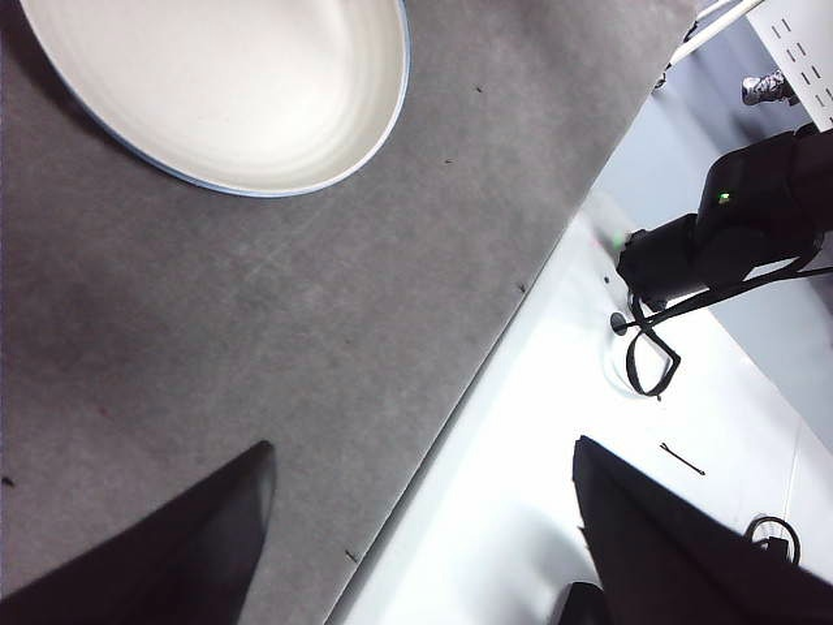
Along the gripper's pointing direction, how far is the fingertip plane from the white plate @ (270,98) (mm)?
272
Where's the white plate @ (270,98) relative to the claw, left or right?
left
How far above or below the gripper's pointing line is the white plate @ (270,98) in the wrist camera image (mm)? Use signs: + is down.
-67
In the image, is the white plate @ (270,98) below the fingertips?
no
